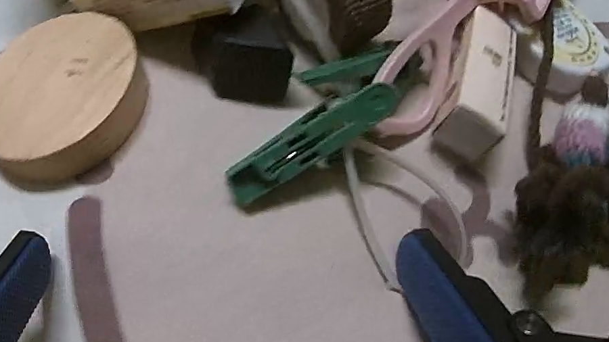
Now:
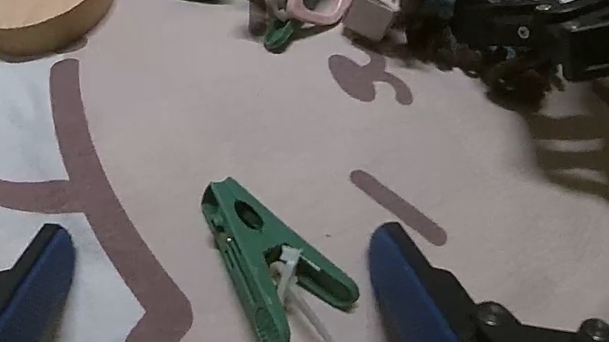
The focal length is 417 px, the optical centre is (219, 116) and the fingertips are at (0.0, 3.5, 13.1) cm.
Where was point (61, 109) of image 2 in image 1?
[82, 275]
